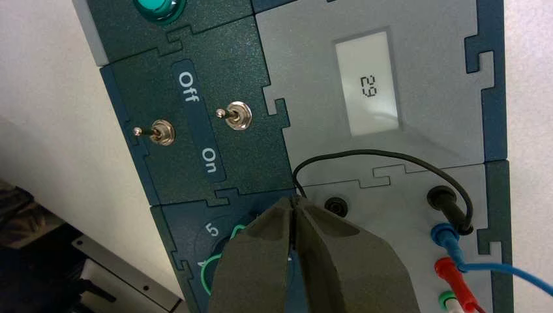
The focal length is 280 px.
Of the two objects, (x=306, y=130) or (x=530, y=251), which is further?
(x=530, y=251)

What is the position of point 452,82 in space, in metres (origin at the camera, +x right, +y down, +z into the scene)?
(0.088, -0.036, 0.135)

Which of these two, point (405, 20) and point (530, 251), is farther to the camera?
point (530, 251)

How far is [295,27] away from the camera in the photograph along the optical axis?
0.14m

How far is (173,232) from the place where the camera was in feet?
0.66

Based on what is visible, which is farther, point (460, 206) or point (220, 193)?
point (220, 193)

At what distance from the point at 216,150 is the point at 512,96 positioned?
0.22 meters

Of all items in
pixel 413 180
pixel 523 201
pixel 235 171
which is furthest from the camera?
pixel 523 201

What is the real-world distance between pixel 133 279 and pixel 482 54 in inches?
22.10

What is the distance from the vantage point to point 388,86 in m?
0.14

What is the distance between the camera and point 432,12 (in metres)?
0.13

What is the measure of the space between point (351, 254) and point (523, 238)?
0.807ft

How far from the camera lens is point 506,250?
0.15 meters

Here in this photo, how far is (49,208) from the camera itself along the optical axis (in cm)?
35.7

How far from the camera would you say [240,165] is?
174mm

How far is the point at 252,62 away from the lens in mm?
155

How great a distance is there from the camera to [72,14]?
27.1 centimetres

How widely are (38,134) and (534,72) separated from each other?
1.592 feet

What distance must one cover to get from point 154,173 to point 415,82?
170 mm

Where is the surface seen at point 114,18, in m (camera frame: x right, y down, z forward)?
(-0.097, -0.083, 0.167)

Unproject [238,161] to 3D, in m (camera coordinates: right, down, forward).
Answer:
(-0.023, 0.004, 0.173)

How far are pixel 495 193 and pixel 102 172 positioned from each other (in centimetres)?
36.0

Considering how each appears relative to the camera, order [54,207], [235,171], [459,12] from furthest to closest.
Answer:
[54,207], [235,171], [459,12]
